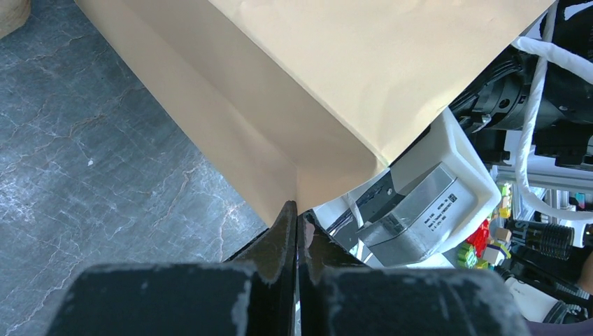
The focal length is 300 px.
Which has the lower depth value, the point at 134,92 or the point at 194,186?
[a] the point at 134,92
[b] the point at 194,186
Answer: a
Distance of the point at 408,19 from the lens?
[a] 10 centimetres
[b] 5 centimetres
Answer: a
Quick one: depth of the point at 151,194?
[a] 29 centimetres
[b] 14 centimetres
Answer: a
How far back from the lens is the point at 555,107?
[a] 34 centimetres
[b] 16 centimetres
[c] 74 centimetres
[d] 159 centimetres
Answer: b
